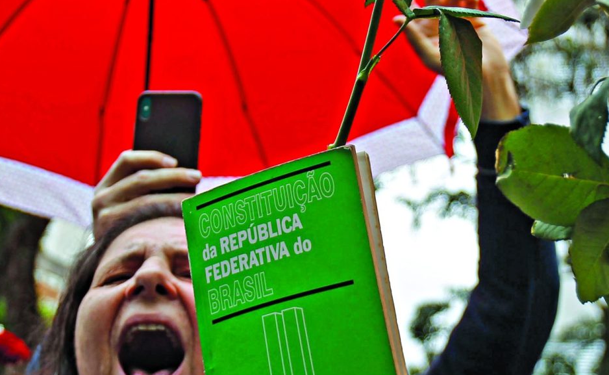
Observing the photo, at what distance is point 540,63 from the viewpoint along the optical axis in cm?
1064

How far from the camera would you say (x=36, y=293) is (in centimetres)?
795

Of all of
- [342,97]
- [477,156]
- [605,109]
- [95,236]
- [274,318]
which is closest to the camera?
[605,109]

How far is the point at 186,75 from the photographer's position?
2.87m

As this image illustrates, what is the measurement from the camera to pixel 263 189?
124cm

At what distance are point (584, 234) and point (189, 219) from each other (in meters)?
0.55

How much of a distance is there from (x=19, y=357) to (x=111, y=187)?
1.11 metres

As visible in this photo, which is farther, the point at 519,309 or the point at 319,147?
the point at 319,147

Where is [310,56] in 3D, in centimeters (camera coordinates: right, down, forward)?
(1, -32, 280)

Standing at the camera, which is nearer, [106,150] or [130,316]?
[130,316]

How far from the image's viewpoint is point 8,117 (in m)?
2.90

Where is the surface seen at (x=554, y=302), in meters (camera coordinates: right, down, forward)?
(0.42, 0.19, 1.96)

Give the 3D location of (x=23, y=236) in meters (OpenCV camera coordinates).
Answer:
(-1.88, 0.33, 7.86)

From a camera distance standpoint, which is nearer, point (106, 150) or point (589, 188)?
point (589, 188)

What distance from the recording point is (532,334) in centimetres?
194

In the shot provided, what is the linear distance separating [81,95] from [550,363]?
8.46m

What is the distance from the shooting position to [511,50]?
2.45m

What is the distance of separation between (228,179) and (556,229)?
2.01m

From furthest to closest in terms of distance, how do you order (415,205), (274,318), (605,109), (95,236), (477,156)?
(415,205) → (95,236) → (477,156) → (274,318) → (605,109)

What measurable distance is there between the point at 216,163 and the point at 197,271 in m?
1.65

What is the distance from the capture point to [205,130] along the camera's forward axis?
2929mm

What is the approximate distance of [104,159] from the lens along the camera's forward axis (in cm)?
295

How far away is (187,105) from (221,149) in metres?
0.75
